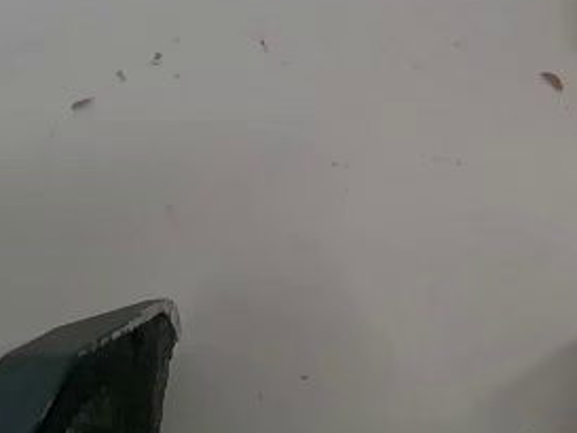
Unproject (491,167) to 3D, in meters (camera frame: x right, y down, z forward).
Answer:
(0.032, -0.008, 0.129)

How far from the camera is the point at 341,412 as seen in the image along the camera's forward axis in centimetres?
10.3

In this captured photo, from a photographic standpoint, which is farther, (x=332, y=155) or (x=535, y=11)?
(x=535, y=11)

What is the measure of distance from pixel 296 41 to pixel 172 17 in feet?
0.07

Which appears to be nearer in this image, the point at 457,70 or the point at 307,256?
the point at 307,256

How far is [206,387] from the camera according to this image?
0.10 meters

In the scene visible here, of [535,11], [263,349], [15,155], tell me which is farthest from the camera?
[535,11]

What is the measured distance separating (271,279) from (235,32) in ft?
0.17

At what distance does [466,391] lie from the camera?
0.10 m

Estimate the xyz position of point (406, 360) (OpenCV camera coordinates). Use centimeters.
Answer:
(1.6, 1.9, 10.8)

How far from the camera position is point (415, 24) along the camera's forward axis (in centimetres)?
15.1

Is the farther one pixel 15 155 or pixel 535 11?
pixel 535 11

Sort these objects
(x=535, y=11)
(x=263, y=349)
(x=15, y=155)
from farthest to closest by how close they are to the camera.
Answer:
(x=535, y=11)
(x=15, y=155)
(x=263, y=349)

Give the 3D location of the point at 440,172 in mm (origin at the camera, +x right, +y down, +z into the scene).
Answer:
(24, -7, 128)

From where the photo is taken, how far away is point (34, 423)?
67 mm

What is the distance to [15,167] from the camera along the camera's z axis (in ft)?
0.42

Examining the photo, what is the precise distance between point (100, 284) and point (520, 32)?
88 millimetres

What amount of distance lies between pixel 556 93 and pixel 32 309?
3.56 inches

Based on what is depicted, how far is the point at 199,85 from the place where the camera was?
139 millimetres

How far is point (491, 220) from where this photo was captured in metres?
0.12

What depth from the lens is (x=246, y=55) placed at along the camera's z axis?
144mm

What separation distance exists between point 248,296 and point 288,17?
0.06 m

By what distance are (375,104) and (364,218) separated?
24 millimetres
